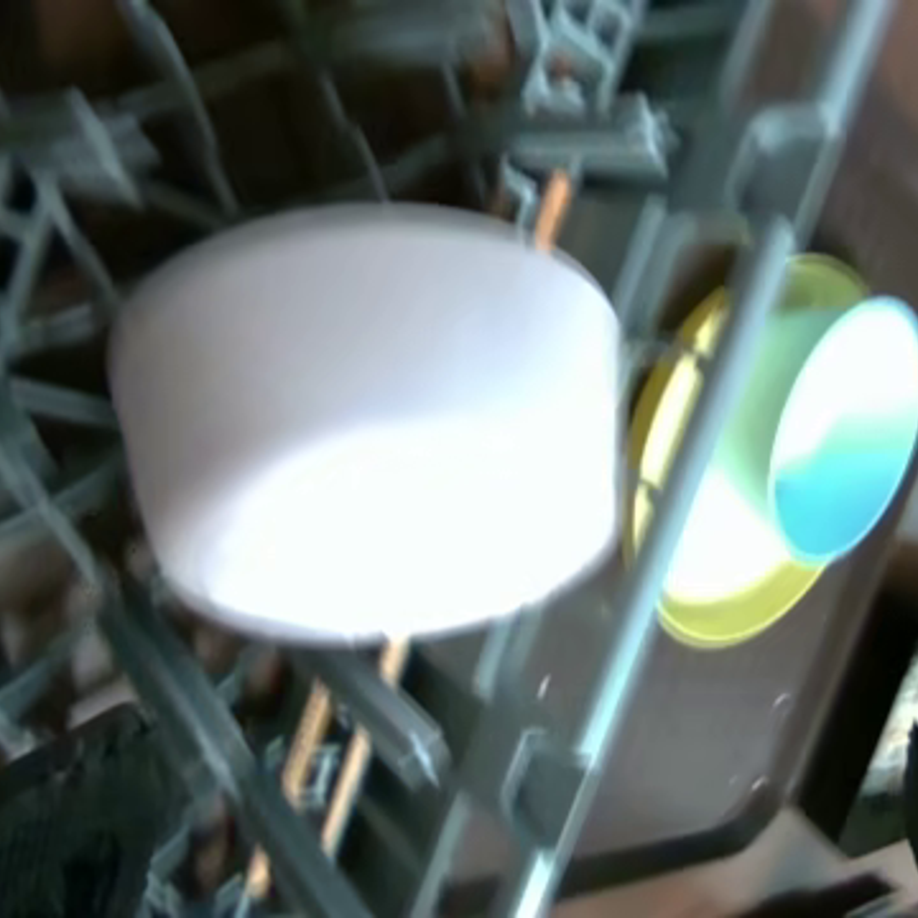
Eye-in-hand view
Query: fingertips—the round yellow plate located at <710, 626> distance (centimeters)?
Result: 32.9 cm.
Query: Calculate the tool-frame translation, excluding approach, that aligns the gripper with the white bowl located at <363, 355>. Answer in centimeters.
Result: Left 2.9 cm, up 2.3 cm.
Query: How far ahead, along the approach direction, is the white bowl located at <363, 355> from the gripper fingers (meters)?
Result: 0.073 m.
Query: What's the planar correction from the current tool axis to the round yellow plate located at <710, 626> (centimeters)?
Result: Right 9.1 cm, down 18.1 cm.
